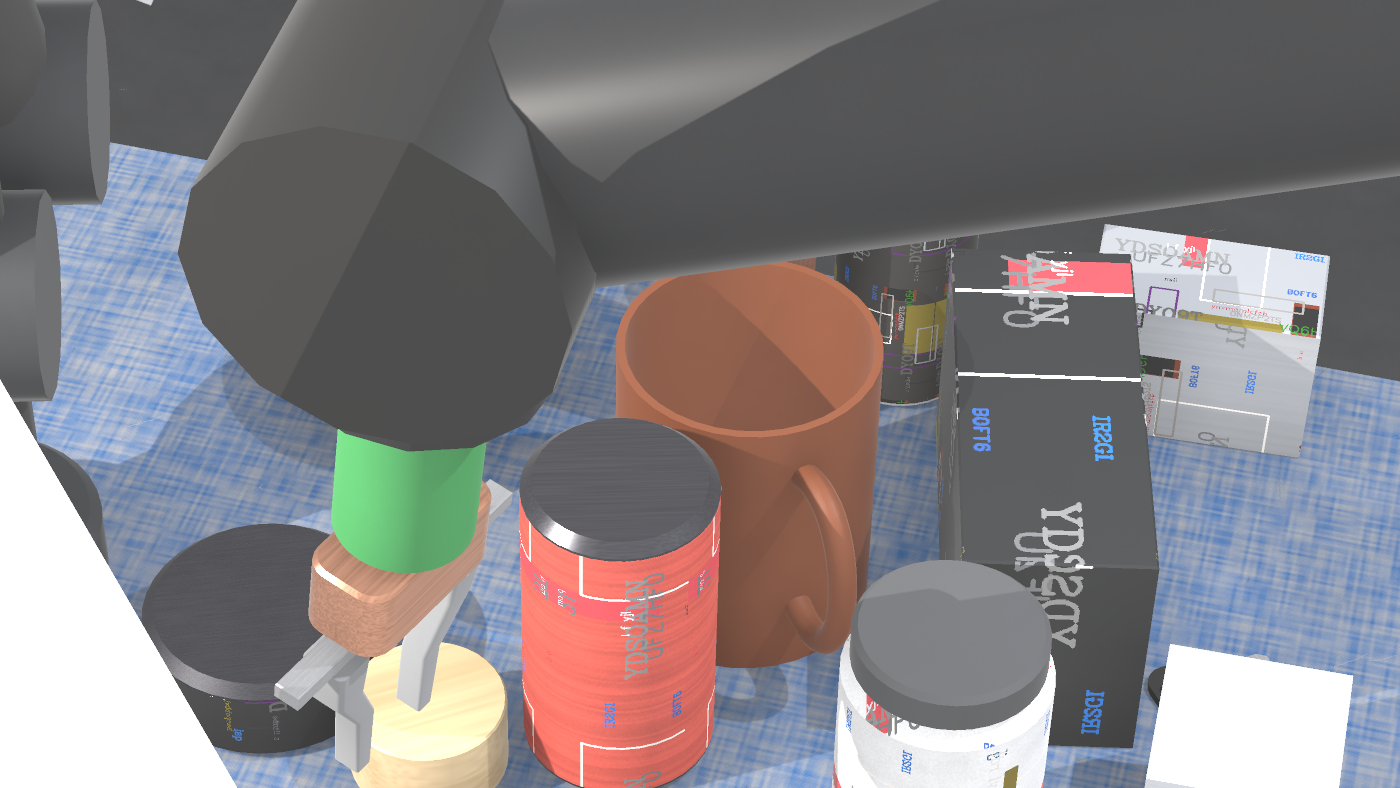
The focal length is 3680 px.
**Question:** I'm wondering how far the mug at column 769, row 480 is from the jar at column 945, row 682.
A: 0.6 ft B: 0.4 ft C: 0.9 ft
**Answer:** B: 0.4 ft

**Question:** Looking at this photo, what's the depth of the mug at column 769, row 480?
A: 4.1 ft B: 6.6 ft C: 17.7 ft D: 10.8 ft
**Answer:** A: 4.1 ft

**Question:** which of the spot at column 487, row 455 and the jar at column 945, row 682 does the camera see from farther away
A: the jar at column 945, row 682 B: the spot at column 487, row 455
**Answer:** B: the spot at column 487, row 455

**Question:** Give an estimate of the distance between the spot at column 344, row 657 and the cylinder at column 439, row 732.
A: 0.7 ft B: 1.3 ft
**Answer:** A: 0.7 ft

